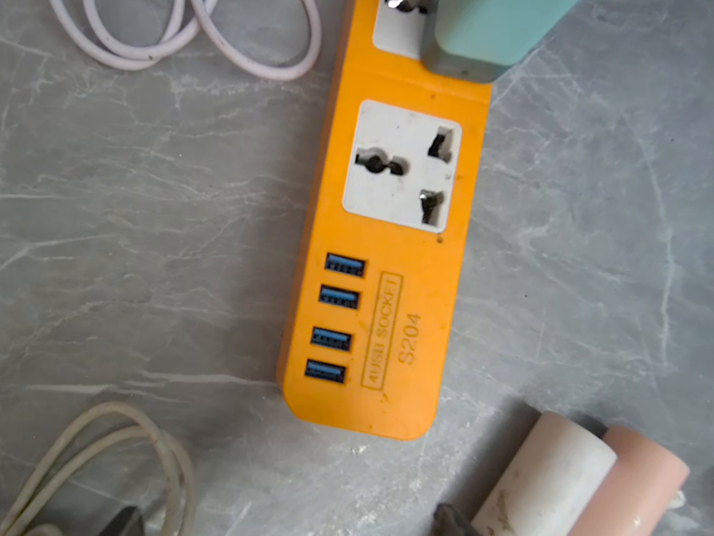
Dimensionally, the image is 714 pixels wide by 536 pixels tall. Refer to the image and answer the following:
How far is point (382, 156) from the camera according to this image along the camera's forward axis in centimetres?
13.6

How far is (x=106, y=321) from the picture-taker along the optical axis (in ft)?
0.451

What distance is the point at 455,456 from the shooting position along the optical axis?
0.164 m

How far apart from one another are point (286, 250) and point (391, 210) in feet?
0.146

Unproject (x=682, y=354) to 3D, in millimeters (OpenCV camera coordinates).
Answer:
(128, 33, 189)

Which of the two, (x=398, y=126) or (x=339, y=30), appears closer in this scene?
(x=398, y=126)

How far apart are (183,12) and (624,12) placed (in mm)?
178

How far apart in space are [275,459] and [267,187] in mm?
95

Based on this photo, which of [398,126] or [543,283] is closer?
[398,126]

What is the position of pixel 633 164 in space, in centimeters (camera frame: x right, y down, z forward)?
(10.9, -3.8, 19.0)

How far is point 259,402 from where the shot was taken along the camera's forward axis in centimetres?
14.8

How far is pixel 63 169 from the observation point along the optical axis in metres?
0.138

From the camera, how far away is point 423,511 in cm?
15.9

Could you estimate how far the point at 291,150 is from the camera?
6.24 inches

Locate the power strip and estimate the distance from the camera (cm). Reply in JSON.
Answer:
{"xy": [390, 327], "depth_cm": 13.0}

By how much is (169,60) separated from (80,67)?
33 mm

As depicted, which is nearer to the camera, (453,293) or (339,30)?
(453,293)

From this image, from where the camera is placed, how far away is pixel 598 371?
180 millimetres
